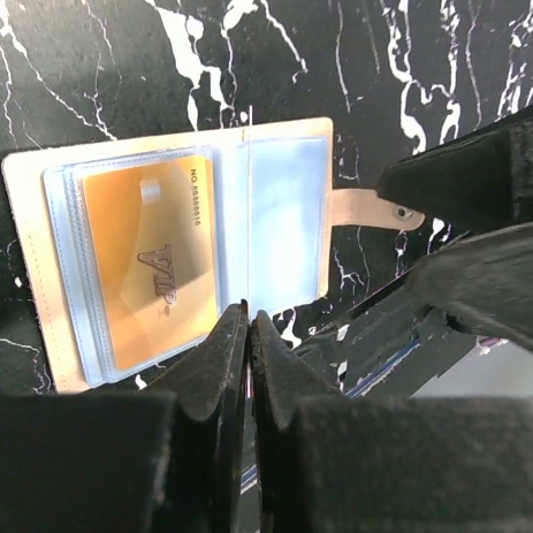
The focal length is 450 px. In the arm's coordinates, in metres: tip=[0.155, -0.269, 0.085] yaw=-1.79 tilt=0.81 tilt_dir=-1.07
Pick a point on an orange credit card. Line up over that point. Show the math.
Orange credit card: pixel (151, 211)
Going straight down, the gripper lands at: (163, 264)
Gap right in the picture: about -0.003 m
Gap up in the picture: about 0.025 m
Picture right, in the arm's axes = (cos(yaw), sin(yaw)) = (cos(-1.79), sin(-1.79)) = (-0.217, -0.976)
Picture up, in the arm's axes = (-sin(yaw), cos(yaw)) = (0.976, -0.217)
Move = gap right * picture right + gap up * picture up = -0.003 * (-0.217, -0.976) + 0.025 * (0.976, -0.217) = (0.025, -0.002) m
Goal = tip + move = (0.155, -0.269) + (0.025, -0.002) = (0.180, -0.271) m
Distance to move = sqrt(0.025^2 + (-0.002)^2) = 0.025 m
Lined up to begin with (within 0.02 m)? 0.025 >= 0.02, so no
